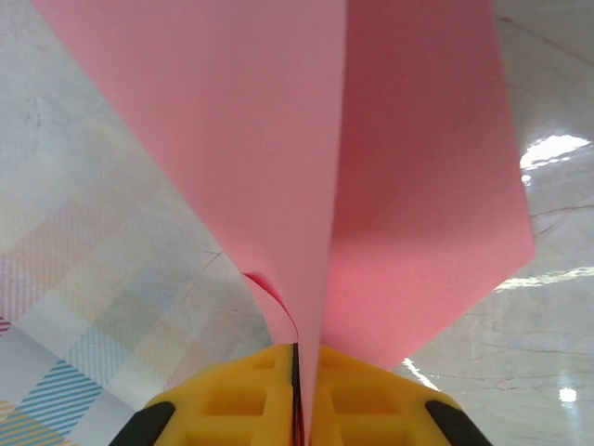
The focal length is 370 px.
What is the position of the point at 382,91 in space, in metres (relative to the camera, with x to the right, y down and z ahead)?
(0.018, -0.026, 0.071)

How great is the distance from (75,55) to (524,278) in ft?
0.433

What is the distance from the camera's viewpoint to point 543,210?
0.075 m

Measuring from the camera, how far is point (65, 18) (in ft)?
0.303

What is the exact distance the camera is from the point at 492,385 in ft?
0.407

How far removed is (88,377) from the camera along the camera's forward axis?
55.9 centimetres

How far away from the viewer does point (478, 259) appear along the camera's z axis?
0.089m

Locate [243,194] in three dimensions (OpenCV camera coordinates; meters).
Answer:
(-0.015, -0.009, 0.110)

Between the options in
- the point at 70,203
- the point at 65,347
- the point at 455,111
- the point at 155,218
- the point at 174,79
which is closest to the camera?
the point at 455,111

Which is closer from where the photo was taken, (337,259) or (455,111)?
(455,111)

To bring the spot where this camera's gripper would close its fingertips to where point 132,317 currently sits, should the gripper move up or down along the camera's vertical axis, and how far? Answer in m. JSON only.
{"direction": "down", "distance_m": 0.028}

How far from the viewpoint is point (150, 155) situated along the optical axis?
0.117m

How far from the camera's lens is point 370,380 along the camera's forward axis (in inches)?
2.73

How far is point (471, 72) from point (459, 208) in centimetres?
3.0

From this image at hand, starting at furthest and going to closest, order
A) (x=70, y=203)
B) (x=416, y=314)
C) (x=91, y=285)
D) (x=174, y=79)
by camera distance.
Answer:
(x=91, y=285)
(x=70, y=203)
(x=416, y=314)
(x=174, y=79)

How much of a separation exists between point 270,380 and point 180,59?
0.244ft

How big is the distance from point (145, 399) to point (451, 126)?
511 mm

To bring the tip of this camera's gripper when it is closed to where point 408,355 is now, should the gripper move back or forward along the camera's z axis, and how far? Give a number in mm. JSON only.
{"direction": "forward", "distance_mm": 38}

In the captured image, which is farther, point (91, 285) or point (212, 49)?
point (91, 285)

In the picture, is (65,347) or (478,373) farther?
(65,347)

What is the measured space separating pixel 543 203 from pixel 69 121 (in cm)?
14.0

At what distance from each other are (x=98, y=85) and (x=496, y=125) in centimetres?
10.4

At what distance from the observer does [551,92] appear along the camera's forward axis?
6.0 cm

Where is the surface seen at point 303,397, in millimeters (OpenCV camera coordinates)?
(2, 31, 65)

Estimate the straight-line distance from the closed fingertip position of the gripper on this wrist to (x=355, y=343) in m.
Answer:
0.052

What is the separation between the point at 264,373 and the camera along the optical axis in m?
0.073

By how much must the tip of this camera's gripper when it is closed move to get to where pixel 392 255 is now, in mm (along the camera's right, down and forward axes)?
(26, -27, 7)
